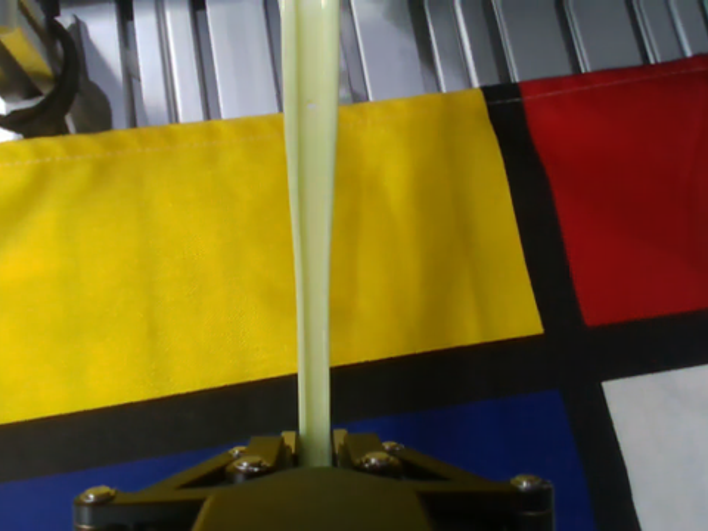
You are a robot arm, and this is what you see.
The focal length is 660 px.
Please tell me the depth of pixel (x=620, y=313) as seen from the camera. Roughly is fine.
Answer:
Pixel (x=620, y=313) sits about 33 cm away.
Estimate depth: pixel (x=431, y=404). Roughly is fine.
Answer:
31 cm or so.
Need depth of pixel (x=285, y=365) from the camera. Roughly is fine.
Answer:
31 cm or so.
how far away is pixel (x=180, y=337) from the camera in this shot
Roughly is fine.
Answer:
Estimated at 31 cm.
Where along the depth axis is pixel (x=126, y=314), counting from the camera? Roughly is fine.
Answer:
Roughly 32 cm from the viewpoint.
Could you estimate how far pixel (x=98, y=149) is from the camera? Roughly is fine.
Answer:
Roughly 33 cm from the viewpoint.
